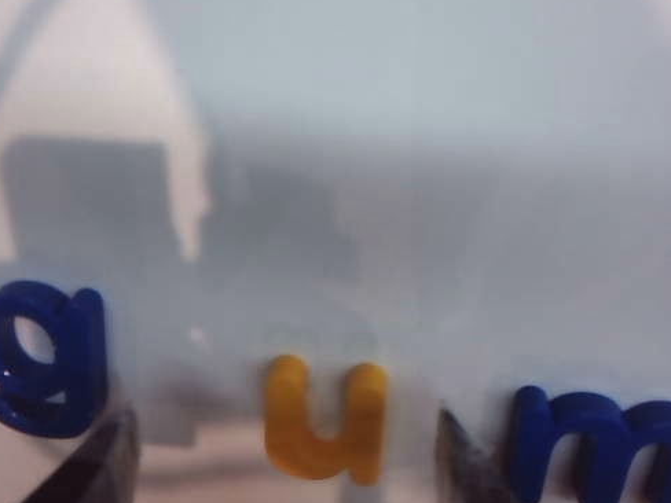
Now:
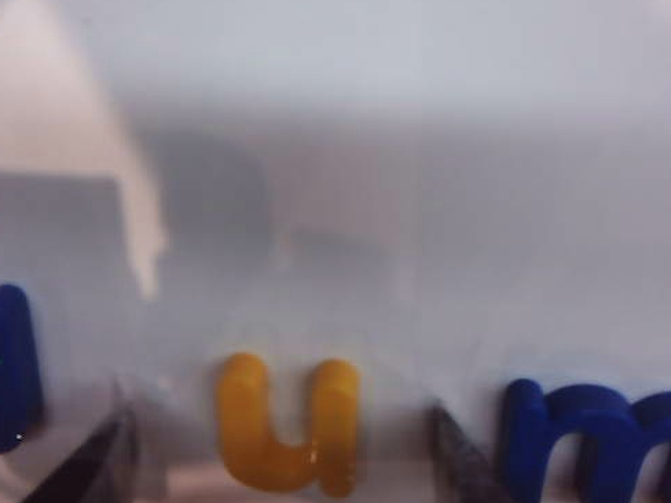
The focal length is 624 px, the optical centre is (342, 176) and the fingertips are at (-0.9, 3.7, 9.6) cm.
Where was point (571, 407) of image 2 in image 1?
[571, 411]
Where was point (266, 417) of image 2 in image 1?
[306, 413]
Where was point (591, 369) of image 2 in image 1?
[590, 378]
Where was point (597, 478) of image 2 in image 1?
[592, 477]
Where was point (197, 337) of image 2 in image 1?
[245, 335]
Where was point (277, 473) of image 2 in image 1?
[313, 463]
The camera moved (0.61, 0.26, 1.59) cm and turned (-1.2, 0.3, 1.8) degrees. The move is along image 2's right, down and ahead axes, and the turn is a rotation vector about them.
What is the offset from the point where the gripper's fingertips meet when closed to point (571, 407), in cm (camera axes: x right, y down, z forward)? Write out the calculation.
Match in image 1: (571, 411)
Lens distortion: small
Without the rotation = (571, 411) rotated by (1.2, -0.3, -1.8) degrees = (573, 389)
Shift in y = 389 - 407 = -18 px
Pixels from centre = 389 - 176 = 213 px
Depth = (focal length * move down - pixels from centre * move ahead) / shift = (624 * 0.26 - 213 * 1.59) / (-18) = (162.24 - 338.67) / (-18) = -176.43 / (-18) = 9.8 cm
Right of the camera = (x - centre x) * depth / focal length = (571 - 342) * 9.8 / 624 = 3.6 cm
Down from the camera = (y - centre y) * depth / focal length = (407 - 176) * 9.8 / 624 = 3.6 cm
From the fingertips = (right, down, depth) - fingertips = (3.6, 3.6, 9.8) - (-0.9, 3.7, 9.6) = (4.5, -0.1, 0.2) cm
Between the fingers? maybe
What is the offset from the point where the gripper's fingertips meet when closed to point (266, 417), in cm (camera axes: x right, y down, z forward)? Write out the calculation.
Match in image 1: (306, 413)
Lens distortion: small
Without the rotation = (306, 413) rotated by (1.2, -0.3, -1.8) degrees = (310, 399)
Shift in x = 310 - 266 = 44 px
Pixels from centre = 310 - 342 = -32 px
Depth = (focal length * move right - pixels from centre * move ahead) / shift = (624 * 0.61 - (-32) * 1.59) / 44 = (380.64 - (-50.88)) / 44 = 431.52 / 44 = 9.8 cm
Right of the camera = (x - centre x) * depth / focal length = (266 - 342) * 9.8 / 624 = -1.2 cm
Down from the camera = (y - centre y) * depth / focal length = (417 - 176) * 9.8 / 624 = 3.8 cm
From the fingertips = (right, down, depth) - fingertips = (-1.2, 3.8, 9.8) - (-0.9, 3.7, 9.6) = (-0.3, 0.1, 0.2) cm
Between the fingers? yes
